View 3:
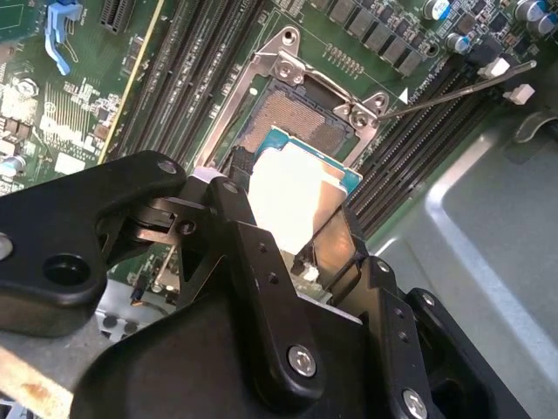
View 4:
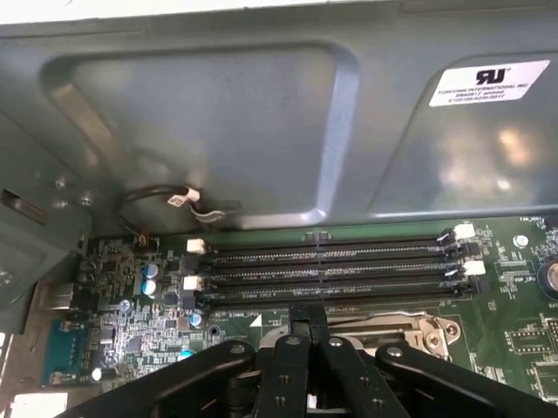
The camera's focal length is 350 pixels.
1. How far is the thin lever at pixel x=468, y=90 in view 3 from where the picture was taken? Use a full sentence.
By my estimate, the thin lever at pixel x=468, y=90 in view 3 is 13.2 centimetres from the camera.
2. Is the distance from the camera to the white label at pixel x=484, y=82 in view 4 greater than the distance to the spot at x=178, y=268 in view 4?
No
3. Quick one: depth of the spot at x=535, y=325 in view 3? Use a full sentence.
Along the camera's viewing axis, the spot at x=535, y=325 in view 3 is 13.5 centimetres out.
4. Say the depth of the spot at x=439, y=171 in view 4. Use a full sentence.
The spot at x=439, y=171 in view 4 is at a depth of 15.5 centimetres.
